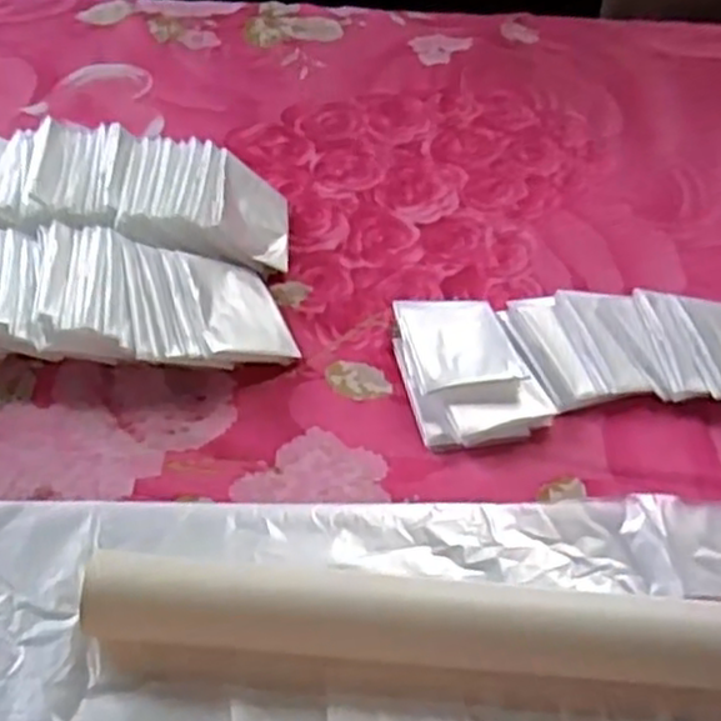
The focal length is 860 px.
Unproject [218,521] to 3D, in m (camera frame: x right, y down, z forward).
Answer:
(-0.075, 0.084, 0.453)

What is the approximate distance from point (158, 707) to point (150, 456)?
141 mm

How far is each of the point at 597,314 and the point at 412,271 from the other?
0.413 feet

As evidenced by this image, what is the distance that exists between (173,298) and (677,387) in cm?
31.0

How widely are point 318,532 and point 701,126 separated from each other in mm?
516

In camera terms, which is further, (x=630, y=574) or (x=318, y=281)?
(x=318, y=281)

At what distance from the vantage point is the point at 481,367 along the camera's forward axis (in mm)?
522

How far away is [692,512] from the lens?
475mm

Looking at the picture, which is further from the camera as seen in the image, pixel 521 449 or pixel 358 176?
pixel 358 176

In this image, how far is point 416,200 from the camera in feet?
2.140

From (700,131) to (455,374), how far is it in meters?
0.380

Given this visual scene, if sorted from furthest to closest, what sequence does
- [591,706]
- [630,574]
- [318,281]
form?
[318,281] > [630,574] > [591,706]

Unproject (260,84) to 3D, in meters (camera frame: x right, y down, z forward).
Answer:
(-0.086, -0.238, 0.736)

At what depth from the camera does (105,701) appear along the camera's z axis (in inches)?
15.34

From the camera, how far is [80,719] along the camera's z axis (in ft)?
1.261

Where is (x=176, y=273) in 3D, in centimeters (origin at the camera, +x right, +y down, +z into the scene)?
(-11.4, -5.4, 53.0)

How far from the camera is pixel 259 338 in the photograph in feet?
1.725

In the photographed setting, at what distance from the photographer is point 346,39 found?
802mm

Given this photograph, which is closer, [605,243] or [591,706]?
[591,706]

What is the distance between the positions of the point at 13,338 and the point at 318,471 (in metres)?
0.194

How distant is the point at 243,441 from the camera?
49.4 centimetres

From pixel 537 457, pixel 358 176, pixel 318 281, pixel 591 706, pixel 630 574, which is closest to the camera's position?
pixel 591 706

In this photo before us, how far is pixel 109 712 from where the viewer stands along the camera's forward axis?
38.7 centimetres
